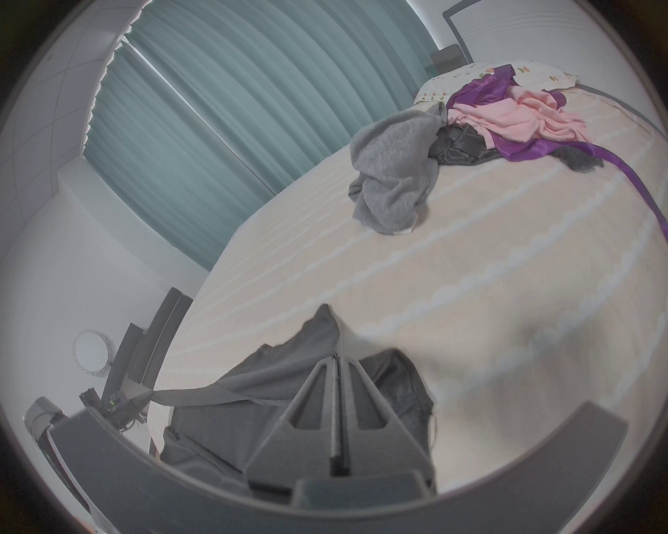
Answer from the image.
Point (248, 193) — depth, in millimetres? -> 1476 millimetres or so.
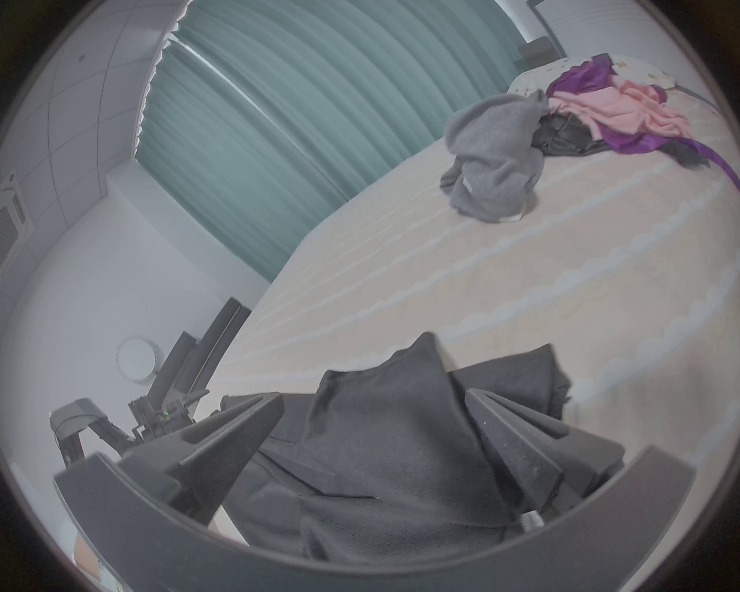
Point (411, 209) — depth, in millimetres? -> 398 millimetres or so.
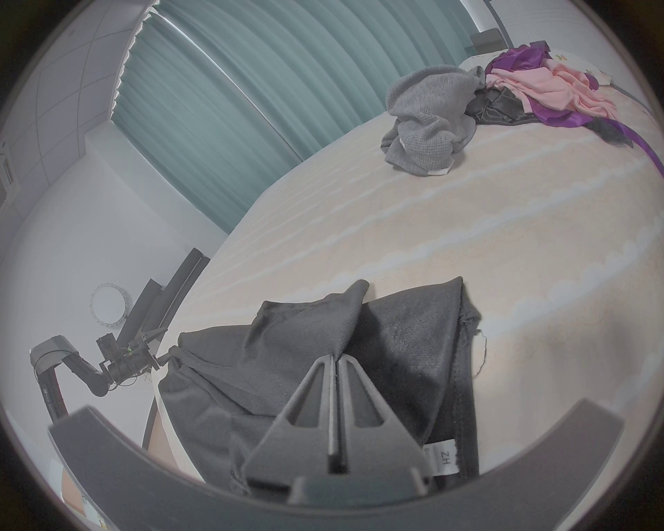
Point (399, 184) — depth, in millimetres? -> 225 millimetres or so.
